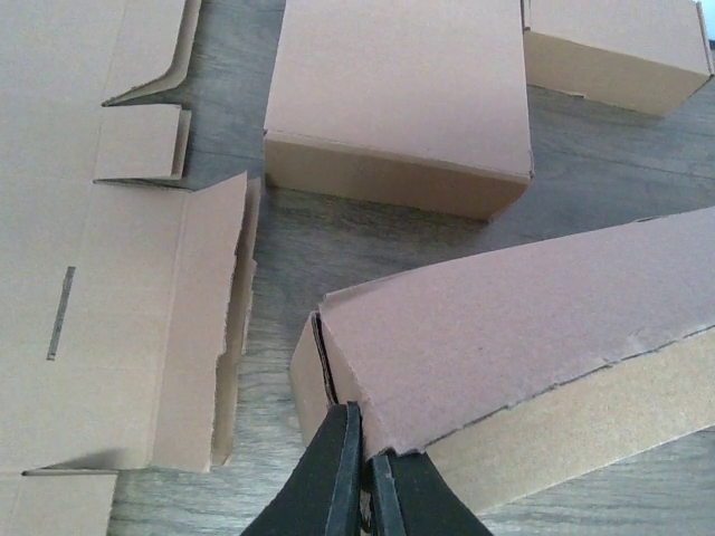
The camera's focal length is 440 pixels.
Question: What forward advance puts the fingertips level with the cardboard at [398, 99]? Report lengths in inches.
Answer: 9.7 inches

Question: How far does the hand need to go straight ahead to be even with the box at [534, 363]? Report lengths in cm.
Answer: 0.9 centimetres

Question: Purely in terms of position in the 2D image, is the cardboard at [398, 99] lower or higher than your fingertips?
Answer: higher

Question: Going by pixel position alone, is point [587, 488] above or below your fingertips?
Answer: below

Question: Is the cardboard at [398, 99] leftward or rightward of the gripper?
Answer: right

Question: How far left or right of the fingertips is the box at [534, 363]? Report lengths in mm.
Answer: 38 millimetres to the right

